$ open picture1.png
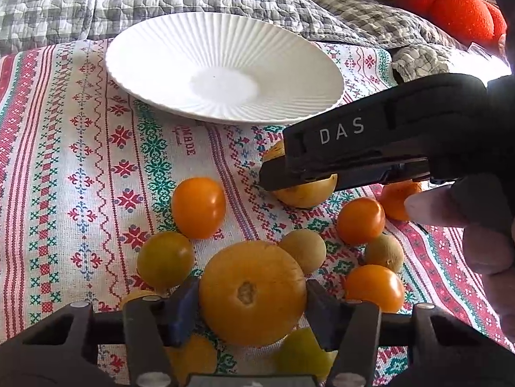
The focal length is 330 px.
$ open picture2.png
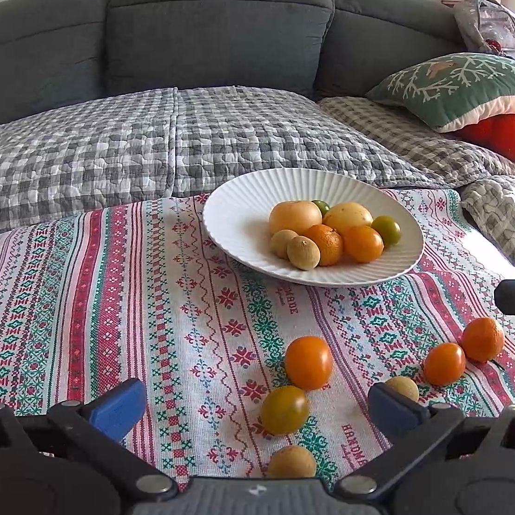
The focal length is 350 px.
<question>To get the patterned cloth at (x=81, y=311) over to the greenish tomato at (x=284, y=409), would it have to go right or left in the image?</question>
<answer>right</answer>
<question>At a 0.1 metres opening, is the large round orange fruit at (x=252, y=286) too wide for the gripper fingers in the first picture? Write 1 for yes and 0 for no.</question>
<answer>0</answer>
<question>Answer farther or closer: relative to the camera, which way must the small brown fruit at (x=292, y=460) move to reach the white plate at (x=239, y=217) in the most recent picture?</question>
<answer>farther</answer>
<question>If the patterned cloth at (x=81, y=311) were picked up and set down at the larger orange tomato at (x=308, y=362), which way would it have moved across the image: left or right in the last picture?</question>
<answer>right</answer>
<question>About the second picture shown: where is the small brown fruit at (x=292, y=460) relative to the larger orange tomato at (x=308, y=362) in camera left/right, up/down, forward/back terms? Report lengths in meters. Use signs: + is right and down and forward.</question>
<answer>-0.014, +0.046, -0.048</answer>
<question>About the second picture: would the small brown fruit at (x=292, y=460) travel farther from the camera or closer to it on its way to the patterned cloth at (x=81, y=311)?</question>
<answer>farther</answer>
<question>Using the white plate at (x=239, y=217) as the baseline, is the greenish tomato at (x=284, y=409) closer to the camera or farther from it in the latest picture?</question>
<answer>closer</answer>
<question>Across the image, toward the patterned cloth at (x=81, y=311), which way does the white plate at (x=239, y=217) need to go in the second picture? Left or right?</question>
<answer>left</answer>
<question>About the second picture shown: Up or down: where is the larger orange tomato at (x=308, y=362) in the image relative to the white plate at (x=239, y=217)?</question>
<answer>down</answer>
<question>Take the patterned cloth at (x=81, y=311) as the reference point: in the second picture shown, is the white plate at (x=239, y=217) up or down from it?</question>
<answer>up</answer>
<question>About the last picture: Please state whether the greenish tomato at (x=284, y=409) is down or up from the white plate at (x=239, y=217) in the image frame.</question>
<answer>down</answer>
